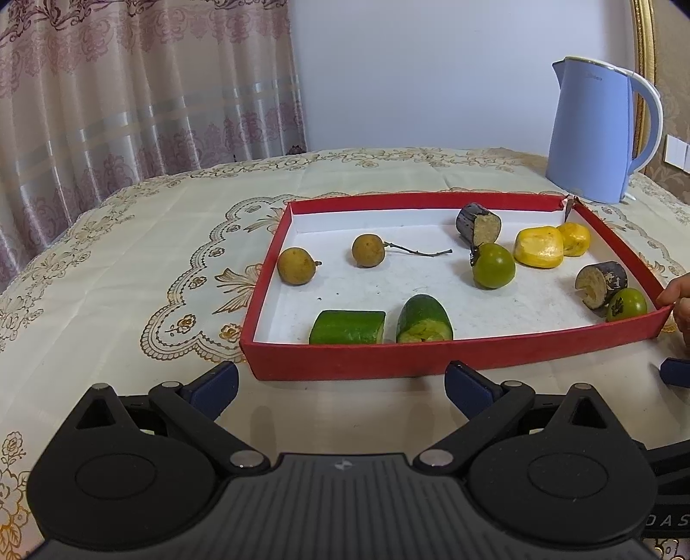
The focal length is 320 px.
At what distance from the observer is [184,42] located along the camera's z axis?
663mm

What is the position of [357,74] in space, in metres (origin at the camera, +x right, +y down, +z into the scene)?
(0.056, -0.809, 1.041)

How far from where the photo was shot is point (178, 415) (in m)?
0.07

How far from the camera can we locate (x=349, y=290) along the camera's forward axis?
24.5cm

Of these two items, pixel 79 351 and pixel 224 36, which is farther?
pixel 224 36

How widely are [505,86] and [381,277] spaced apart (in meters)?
1.06

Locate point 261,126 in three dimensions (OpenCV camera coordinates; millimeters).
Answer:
(-316, -618, 1113)

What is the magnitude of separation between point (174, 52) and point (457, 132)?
997 millimetres

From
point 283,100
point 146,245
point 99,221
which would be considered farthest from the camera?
point 283,100

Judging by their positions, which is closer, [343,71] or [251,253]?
[251,253]

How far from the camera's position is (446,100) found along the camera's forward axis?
0.99 meters

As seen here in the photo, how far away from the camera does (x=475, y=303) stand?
223 millimetres

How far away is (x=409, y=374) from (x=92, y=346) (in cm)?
25.4

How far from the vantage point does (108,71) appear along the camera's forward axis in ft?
1.73

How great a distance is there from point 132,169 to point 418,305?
0.87m

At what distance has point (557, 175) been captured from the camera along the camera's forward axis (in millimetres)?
427

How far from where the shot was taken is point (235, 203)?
0.42 m
